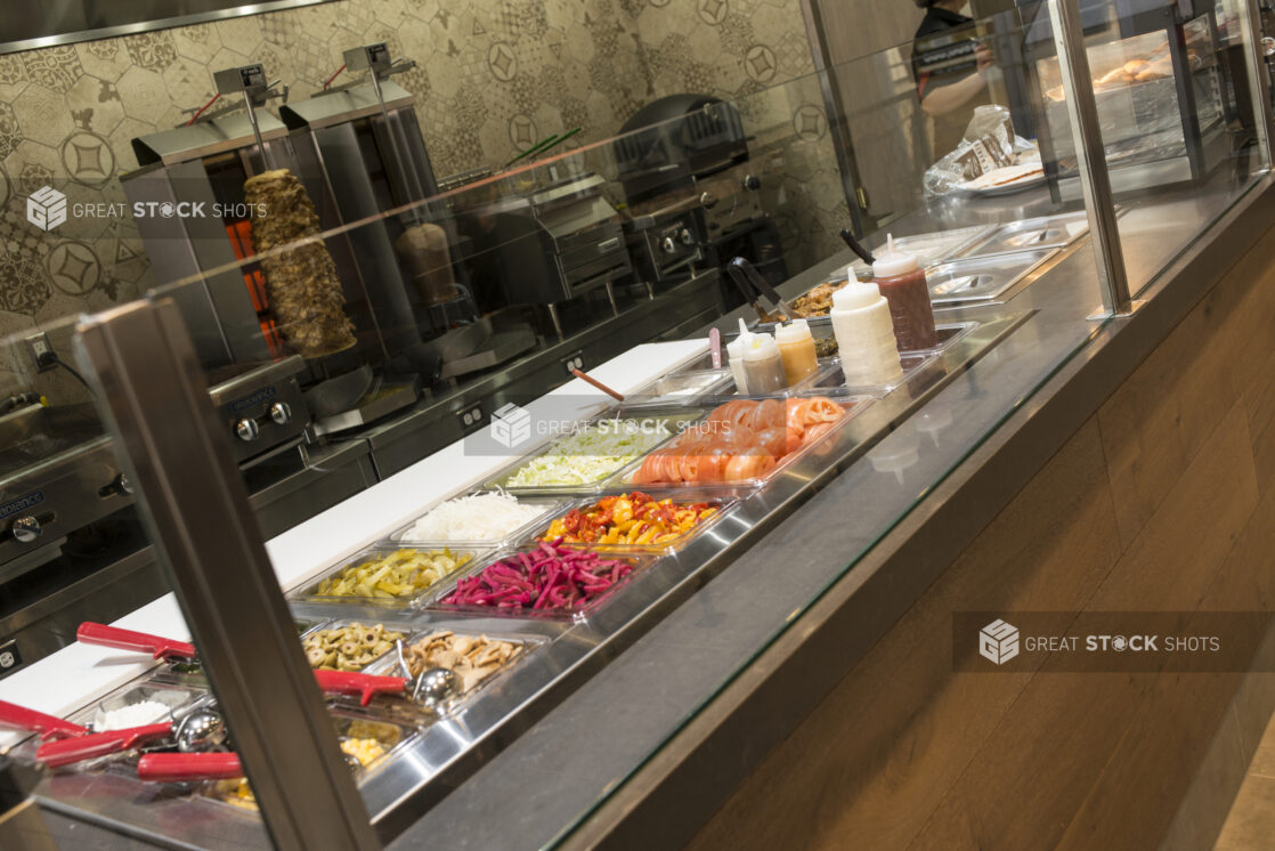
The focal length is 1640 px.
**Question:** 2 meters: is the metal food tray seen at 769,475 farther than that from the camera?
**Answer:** No.

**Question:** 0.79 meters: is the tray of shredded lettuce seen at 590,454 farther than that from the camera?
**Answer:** Yes.

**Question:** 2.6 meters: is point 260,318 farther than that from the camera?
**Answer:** No.

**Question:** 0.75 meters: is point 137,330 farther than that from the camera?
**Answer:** Yes.

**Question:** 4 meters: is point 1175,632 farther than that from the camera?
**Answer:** No.

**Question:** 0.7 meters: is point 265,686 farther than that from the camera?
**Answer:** Yes.

